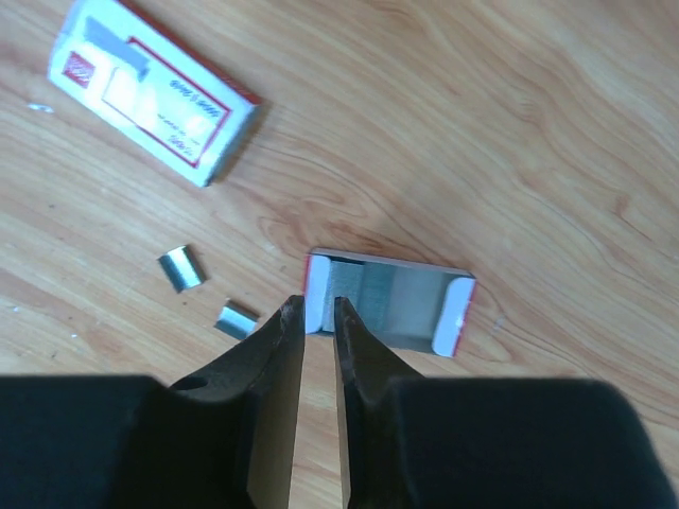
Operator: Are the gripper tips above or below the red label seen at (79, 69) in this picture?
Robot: below
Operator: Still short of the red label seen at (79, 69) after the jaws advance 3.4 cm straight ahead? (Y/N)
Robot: Y
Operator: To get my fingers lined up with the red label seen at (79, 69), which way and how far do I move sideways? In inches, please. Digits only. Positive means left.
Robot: 3.4
